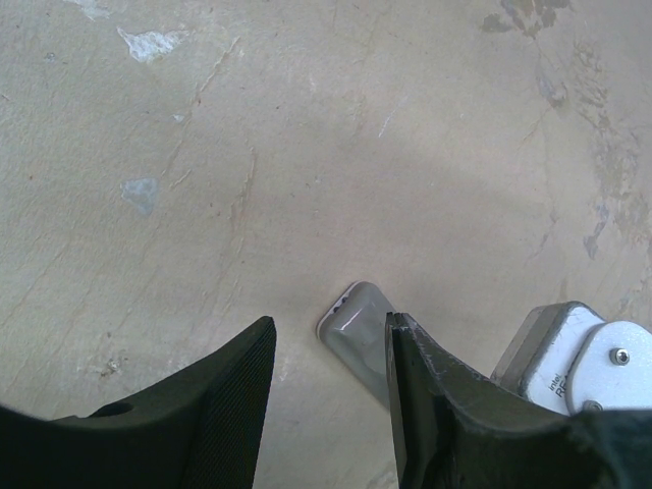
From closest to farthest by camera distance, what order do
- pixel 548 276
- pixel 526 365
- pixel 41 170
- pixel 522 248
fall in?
pixel 526 365 < pixel 41 170 < pixel 522 248 < pixel 548 276

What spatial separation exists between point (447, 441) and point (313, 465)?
248 mm

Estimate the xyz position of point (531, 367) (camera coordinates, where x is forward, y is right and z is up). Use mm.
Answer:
(136, 67, -40)

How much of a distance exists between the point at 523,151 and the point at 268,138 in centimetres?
22.7

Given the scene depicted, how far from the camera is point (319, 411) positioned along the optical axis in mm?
287

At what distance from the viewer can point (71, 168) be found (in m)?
0.204

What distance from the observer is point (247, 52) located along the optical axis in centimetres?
23.6

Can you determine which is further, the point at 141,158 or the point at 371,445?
the point at 371,445

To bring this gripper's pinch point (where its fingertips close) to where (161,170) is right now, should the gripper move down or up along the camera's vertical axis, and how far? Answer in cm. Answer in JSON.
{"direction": "up", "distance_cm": 6.2}

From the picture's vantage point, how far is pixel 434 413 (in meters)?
0.085

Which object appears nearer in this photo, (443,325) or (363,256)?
(363,256)

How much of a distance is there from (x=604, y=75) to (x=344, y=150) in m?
0.309

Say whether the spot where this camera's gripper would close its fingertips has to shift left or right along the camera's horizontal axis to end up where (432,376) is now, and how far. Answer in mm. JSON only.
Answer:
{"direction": "right", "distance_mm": 19}

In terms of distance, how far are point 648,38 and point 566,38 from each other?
0.495 feet

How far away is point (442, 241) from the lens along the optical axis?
0.323m

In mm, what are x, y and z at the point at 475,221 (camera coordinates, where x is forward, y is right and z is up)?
(338, 118, 18)

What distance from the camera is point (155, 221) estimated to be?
22.4 centimetres

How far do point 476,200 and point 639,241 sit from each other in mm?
289

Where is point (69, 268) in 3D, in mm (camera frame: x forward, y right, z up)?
(209, -117, -11)

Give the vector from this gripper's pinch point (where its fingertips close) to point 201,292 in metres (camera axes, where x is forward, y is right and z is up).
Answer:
(0.092, -0.070, 0.000)

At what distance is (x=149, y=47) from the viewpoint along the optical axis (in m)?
0.213

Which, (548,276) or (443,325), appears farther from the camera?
(548,276)

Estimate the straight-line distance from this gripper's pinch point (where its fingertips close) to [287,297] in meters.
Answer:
0.120

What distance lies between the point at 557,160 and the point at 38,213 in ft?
1.275

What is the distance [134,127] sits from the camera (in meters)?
0.215

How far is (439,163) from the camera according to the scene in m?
0.312

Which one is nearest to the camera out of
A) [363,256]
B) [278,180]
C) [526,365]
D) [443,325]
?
[526,365]
